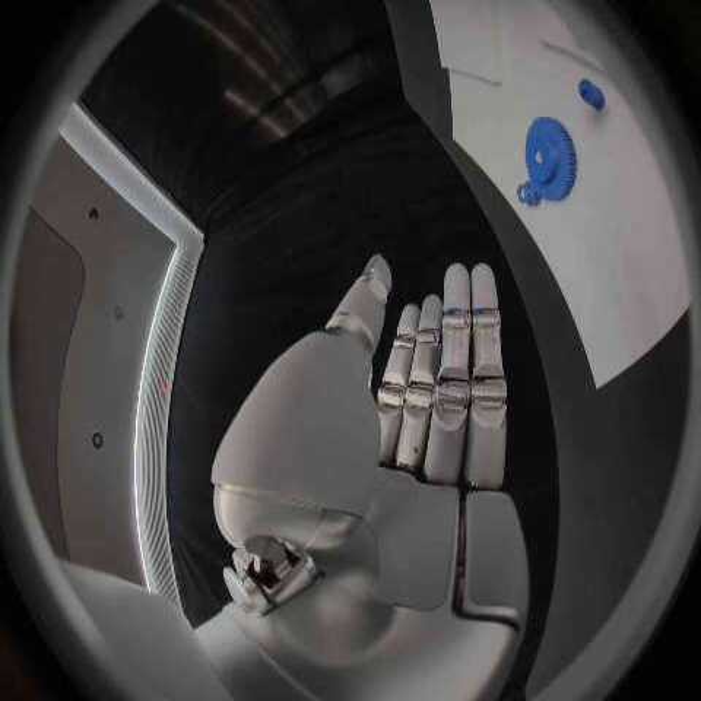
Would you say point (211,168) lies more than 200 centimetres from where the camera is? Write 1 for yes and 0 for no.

0

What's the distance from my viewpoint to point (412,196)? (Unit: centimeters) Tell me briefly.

Roughly 69.9 centimetres from the viewpoint.

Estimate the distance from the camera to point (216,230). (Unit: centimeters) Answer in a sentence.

It's about 129.3 centimetres away.

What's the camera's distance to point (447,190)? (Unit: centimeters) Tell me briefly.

Close to 65.0 centimetres.

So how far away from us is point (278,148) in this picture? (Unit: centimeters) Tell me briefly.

About 92.9 centimetres from the camera.

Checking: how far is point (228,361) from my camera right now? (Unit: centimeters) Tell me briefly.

82.5 centimetres, roughly.

